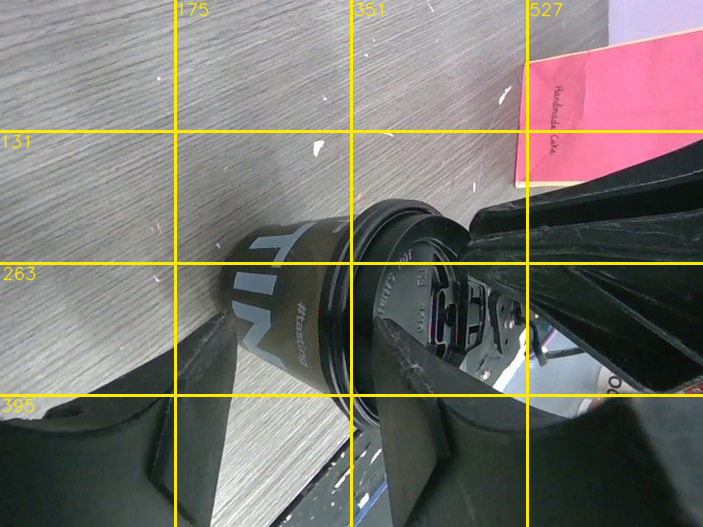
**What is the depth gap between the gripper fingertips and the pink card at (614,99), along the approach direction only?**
Roughly 265mm.

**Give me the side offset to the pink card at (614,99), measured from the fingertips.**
About 249mm right, I think.

